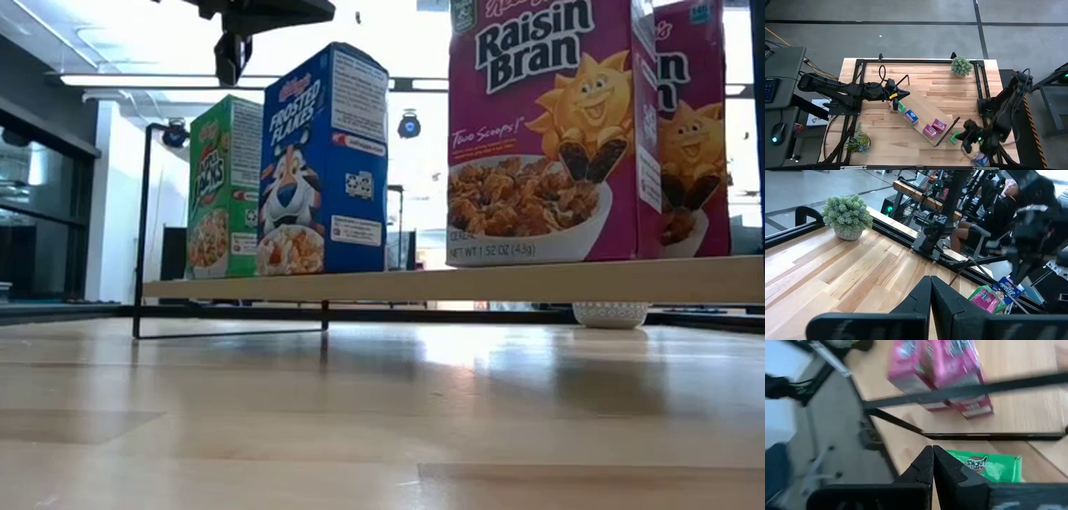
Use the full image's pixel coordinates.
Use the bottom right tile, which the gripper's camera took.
How far from the camera would you say pixel [945, 362] is? Use cm. From the lens, pixel [945, 362] is about 15.3 cm away.
I want to know how far pixel [1026, 448] is from the camera. Use cm. The camera's distance to pixel [1026, 448] comes out to 23.8 cm.
How far is pixel [1058, 396] from where the picture was taken? Use cm. Measured from the camera, pixel [1058, 396] is 19.7 cm away.
What's the depth to pixel [882, 432]? Use cm. The scene depth at pixel [882, 432] is 40.0 cm.
